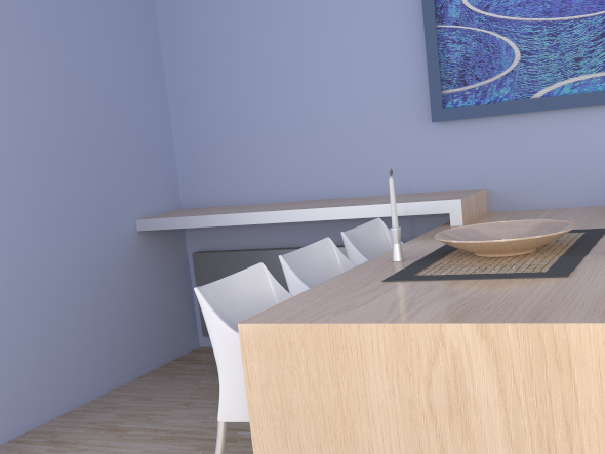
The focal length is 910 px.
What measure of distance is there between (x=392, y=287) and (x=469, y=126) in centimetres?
193

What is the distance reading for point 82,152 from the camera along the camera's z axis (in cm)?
461

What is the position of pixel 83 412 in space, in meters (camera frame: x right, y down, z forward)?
(-1.06, 0.90, 4.35)

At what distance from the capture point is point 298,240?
5.07m

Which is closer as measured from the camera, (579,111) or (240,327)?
(240,327)

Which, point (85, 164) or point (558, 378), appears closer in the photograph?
point (558, 378)

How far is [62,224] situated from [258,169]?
119 centimetres

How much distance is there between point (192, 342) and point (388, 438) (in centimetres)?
312

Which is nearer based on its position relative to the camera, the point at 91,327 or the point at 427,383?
the point at 427,383

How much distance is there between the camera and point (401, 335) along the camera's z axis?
2.34 metres

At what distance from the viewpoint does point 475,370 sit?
2271 mm

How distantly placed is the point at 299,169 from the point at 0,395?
1.97 m

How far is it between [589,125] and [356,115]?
118cm

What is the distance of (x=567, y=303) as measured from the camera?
236 cm

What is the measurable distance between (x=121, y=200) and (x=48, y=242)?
0.61 meters

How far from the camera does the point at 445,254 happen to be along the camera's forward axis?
11.0 ft

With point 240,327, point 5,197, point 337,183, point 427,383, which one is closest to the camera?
point 427,383

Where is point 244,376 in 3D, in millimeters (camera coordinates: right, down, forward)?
(-165, 427, 2573)

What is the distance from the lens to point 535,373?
2204mm

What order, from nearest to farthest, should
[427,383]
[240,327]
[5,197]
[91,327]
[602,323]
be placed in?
[602,323] → [427,383] → [240,327] → [5,197] → [91,327]

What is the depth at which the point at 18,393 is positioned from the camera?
4.11 metres

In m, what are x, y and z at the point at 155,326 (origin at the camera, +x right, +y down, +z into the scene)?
(-0.83, 0.56, 5.08)

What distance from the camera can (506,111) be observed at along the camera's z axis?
441cm
